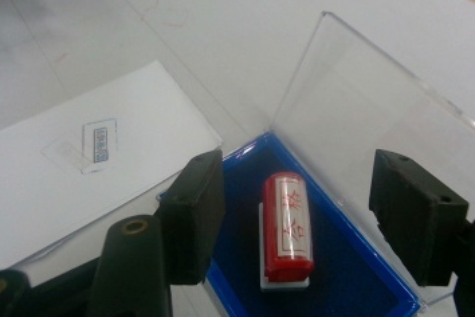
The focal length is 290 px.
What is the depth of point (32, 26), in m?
0.273
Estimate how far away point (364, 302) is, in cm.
14.8
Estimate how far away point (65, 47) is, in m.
0.260
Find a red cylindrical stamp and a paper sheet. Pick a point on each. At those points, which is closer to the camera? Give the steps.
Red cylindrical stamp: at (289, 263), depth ~ 12.5 cm
Paper sheet: at (79, 159), depth ~ 20.0 cm
Compare the depths: 12.5 < 20.0
Closer: red cylindrical stamp
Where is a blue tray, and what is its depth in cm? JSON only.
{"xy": [356, 288], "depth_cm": 15.1}
